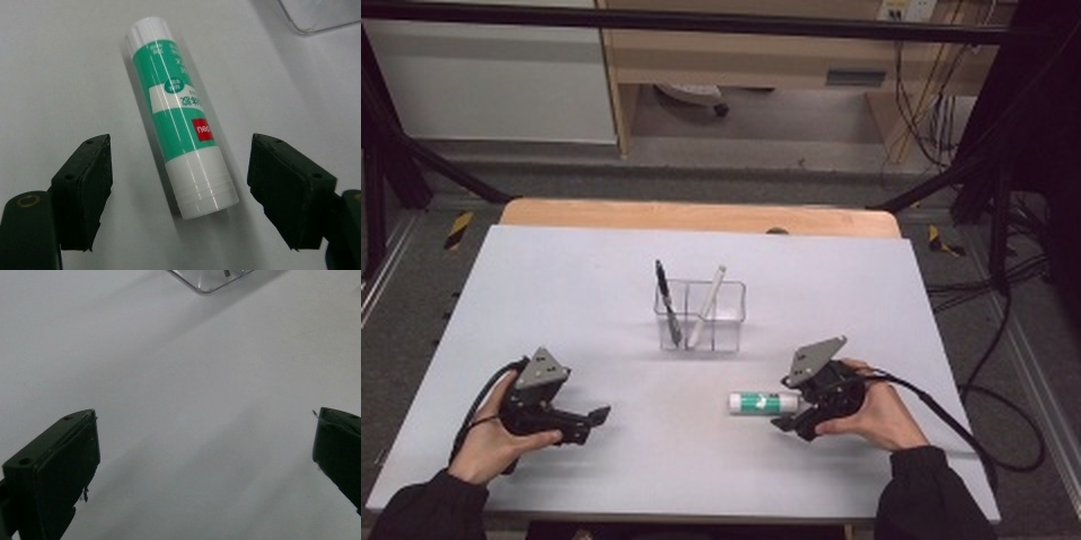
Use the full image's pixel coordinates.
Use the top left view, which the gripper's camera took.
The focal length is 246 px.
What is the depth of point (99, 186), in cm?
7.9
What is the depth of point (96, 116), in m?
0.130
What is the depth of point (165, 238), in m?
0.114
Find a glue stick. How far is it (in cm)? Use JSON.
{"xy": [177, 112], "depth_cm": 10.6}
